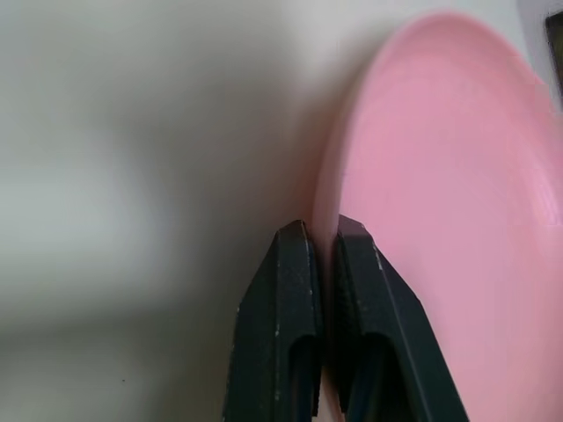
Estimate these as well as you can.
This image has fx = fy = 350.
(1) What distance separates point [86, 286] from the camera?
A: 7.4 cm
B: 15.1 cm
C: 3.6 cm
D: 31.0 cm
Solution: A
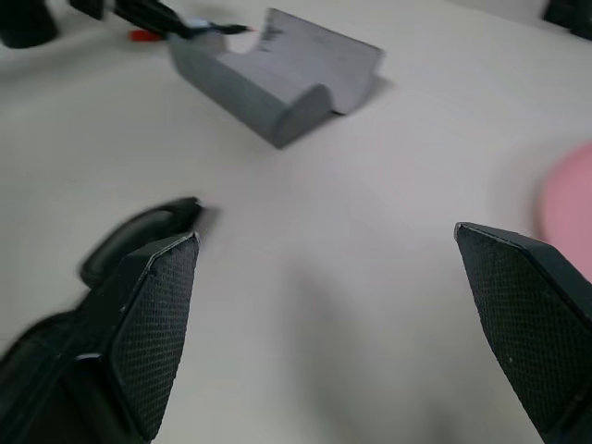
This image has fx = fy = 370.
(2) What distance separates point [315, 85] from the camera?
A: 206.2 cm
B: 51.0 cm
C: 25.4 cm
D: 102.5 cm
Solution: C
